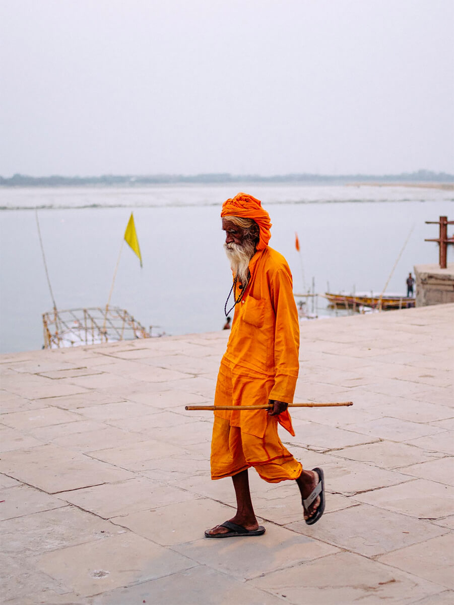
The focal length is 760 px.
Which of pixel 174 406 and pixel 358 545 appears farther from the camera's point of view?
pixel 174 406

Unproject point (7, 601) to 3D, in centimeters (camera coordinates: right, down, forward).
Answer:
(-79, 107, 273)

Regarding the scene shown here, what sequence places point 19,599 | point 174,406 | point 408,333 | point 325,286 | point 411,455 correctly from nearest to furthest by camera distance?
point 19,599, point 411,455, point 174,406, point 408,333, point 325,286

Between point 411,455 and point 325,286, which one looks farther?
point 325,286

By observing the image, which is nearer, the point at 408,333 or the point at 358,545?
the point at 358,545

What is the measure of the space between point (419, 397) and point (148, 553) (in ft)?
10.7

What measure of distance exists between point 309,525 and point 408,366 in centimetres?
381

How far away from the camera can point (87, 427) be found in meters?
5.08

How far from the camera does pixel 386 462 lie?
14.0ft

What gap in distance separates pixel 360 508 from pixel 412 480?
0.50 m

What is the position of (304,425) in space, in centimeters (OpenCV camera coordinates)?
(52, 82, 511)

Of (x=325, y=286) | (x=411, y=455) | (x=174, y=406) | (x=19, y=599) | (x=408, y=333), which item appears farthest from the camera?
(x=325, y=286)

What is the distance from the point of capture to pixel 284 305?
10.4 ft

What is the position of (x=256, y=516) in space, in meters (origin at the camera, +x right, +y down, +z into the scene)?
(0.14, 0.99, 3.53)

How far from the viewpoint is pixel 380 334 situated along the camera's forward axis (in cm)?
876

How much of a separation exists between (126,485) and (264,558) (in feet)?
3.70

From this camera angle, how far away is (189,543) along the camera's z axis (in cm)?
321

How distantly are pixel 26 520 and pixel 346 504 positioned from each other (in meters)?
1.50

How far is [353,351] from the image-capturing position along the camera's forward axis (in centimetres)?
776

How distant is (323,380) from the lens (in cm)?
645

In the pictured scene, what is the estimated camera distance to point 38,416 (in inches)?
211

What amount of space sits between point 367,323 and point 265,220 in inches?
258

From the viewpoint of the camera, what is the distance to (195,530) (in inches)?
132
